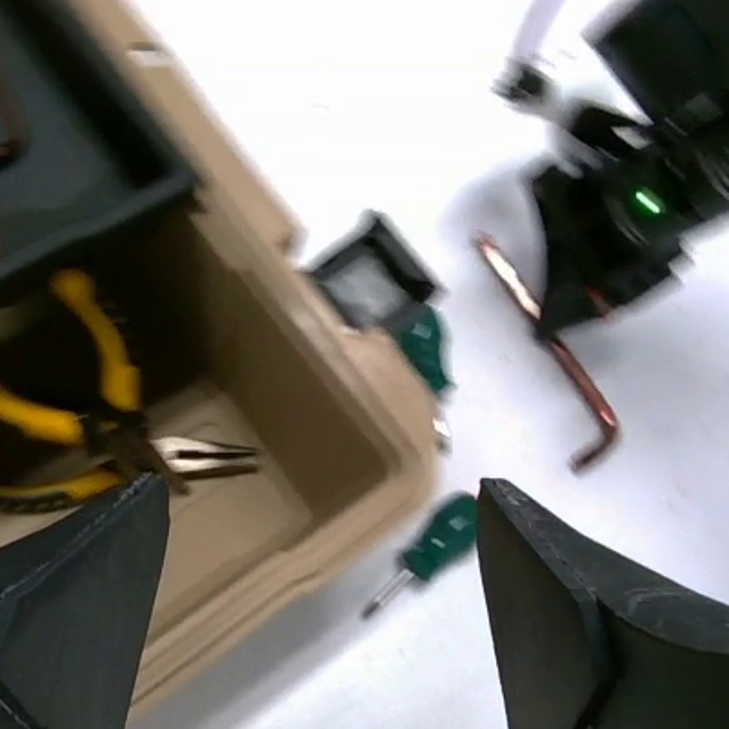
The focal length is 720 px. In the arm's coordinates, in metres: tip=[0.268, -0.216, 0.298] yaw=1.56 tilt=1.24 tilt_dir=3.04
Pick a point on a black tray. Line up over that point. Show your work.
Black tray: at (97, 173)
Spot straight below the gripper: (253, 566)
Error right in the image ≈ -0.077 m
Error up in the image ≈ 0.177 m
Image right, in the arm's axes = (cos(yaw), sin(yaw)) = (cos(1.56), sin(1.56)) = (0.011, 1.000)
Image up, in the arm's axes = (-sin(yaw), cos(yaw)) = (-1.000, 0.011)
Move = error right · image right + error up · image up = -0.077 · (0.011, 1.000) + 0.177 · (-1.000, 0.011) = (-0.178, -0.075) m
New position = tip + move = (0.268, -0.216) + (-0.178, -0.075) = (0.090, -0.291) m
Length of the move = √((-0.178)² + (-0.075)²) = 0.193 m
Lined up before moving (within 0.02 m)? 0.193 ≥ 0.02, so no
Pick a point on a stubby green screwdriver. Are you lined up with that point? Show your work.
Stubby green screwdriver: at (449, 537)
Spot straight below the gripper: (253, 566)
Error right in the image ≈ 0.130 m
Error up in the image ≈ 0.038 m
Image right, in the arm's axes = (cos(yaw), sin(yaw)) = (cos(1.56), sin(1.56)) = (0.011, 1.000)
Image up, in the arm's axes = (-sin(yaw), cos(yaw)) = (-1.000, 0.011)
Move = error right · image right + error up · image up = 0.130 · (0.011, 1.000) + 0.038 · (-1.000, 0.011) = (-0.037, 0.130) m
New position = tip + move = (0.268, -0.216) + (-0.037, 0.130) = (0.231, -0.086) m
Length of the move = √((-0.037)² + 0.130²) = 0.135 m
Lined up (within 0.02 m)? 0.135 ≥ 0.02, so no
